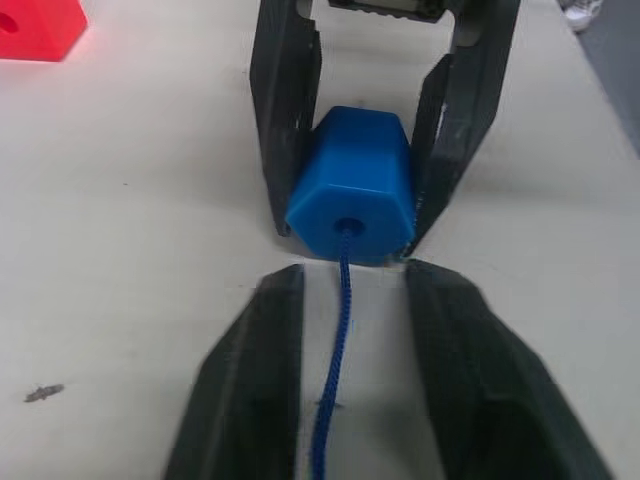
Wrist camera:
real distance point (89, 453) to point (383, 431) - 6 cm.
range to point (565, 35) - 18 cm.
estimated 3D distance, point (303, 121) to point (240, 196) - 3 cm.
